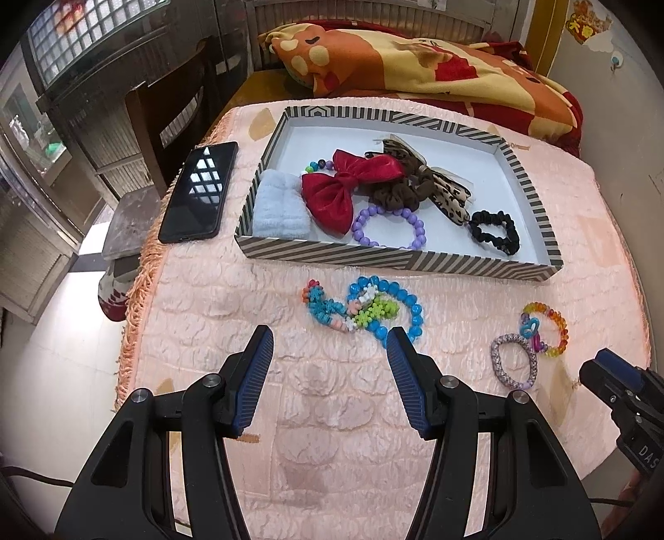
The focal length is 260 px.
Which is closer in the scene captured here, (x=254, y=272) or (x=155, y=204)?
(x=254, y=272)

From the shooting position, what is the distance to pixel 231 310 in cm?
21.0

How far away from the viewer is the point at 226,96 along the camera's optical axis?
59.3cm

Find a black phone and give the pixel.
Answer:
[199, 190]

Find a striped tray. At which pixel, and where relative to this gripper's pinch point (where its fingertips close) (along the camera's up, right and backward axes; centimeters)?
(399, 263), offset (4.2, 6.0, -8.2)

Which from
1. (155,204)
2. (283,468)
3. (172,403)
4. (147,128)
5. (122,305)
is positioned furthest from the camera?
(122,305)

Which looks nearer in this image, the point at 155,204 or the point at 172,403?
the point at 172,403

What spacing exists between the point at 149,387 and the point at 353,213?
0.821 feet

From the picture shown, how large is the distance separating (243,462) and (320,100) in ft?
1.49

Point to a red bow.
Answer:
(344, 187)

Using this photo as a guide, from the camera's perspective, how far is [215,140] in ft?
1.03

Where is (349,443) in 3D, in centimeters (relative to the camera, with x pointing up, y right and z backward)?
(-12.8, 1.5, -16.1)

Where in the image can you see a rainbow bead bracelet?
(544, 327)

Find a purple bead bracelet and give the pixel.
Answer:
[390, 228]

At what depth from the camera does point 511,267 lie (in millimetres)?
197

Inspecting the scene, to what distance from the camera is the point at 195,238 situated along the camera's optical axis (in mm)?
241

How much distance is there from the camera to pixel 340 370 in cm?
18.9

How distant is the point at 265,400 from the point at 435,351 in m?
0.14

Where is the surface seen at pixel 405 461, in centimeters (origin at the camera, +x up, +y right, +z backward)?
(-14.6, 5.9, -15.2)

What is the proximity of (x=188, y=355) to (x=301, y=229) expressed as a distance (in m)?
0.15

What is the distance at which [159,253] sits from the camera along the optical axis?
235 mm

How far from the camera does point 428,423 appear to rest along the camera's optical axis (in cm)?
6.4

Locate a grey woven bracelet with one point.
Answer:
(513, 361)
